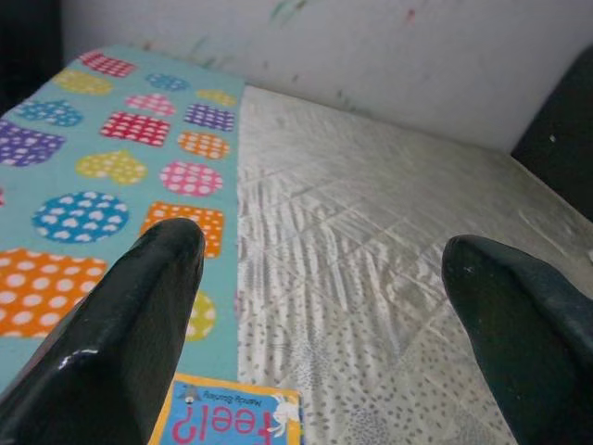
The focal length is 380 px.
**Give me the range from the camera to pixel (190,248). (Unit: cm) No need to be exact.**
I'd say 9 cm.

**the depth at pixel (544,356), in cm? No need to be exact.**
Close to 6 cm.

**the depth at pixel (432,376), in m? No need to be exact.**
0.55 m, roughly.

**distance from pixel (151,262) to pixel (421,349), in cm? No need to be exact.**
~59 cm

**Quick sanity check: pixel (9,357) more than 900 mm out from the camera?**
no

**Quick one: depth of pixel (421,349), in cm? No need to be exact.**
Approximately 59 cm.

